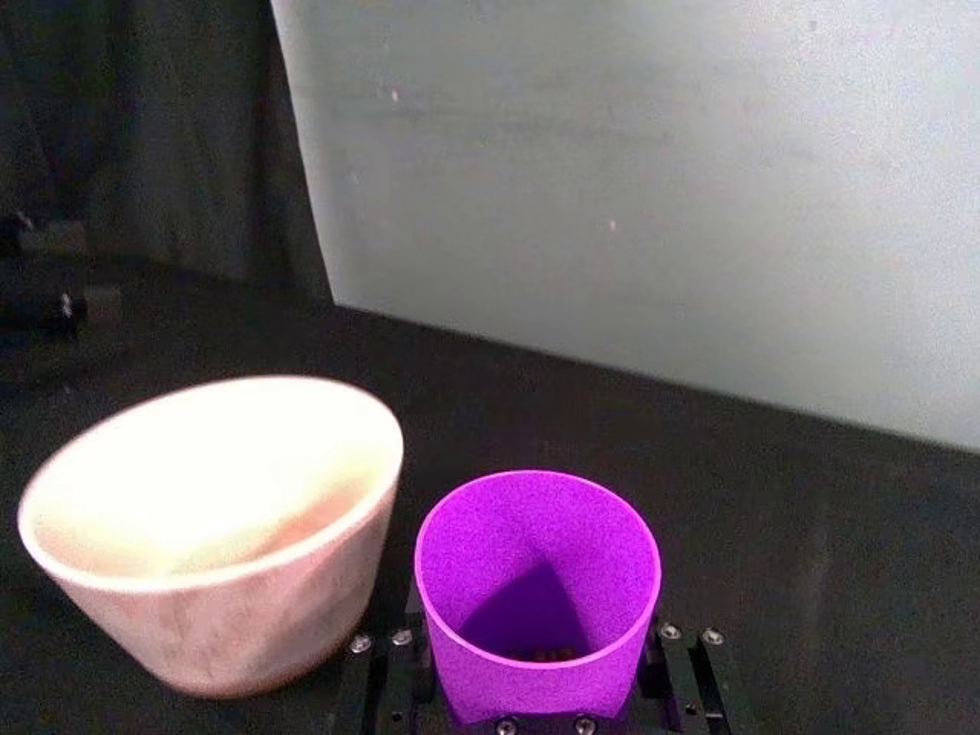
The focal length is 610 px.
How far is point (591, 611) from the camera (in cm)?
15.9
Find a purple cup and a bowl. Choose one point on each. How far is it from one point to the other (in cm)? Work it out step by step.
Purple cup: pixel (539, 565), depth: about 16.1 cm
Bowl: pixel (212, 521), depth: about 28.5 cm
Gap in the image plane: about 14.6 cm
Depth gap = 28.5 - 16.1 = 12.4 cm
Distance = sqrt(gap in the image plane^2 + depth gap^2) = sqrt(14.6^2 + 12.4^2) = 19.2 cm
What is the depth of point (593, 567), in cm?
15.5
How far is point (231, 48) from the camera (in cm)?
77.2
